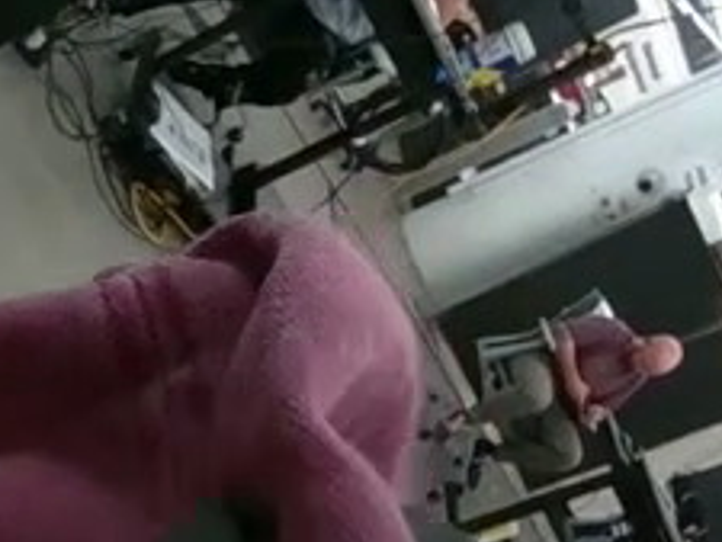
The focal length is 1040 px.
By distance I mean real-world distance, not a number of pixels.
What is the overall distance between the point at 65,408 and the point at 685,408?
5.187 meters

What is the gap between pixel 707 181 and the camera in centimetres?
512.0

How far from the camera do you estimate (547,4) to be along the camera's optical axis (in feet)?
10.568

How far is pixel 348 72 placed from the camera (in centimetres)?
361.1

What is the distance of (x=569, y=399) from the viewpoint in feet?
15.721

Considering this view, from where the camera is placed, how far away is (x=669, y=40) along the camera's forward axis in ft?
16.896

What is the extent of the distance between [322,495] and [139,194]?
3273 mm

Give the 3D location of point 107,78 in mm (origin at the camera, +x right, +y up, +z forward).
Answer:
(-844, 633, 3424)

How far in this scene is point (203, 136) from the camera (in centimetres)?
360.5

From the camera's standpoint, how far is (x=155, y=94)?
132.93 inches

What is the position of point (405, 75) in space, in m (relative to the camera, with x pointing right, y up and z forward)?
(0.125, 0.599, 3.332)

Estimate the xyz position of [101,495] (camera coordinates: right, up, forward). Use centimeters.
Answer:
(-2.9, -2.5, 11.2)

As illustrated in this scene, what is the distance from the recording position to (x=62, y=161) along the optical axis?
112.27 inches

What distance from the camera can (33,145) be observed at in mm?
2747
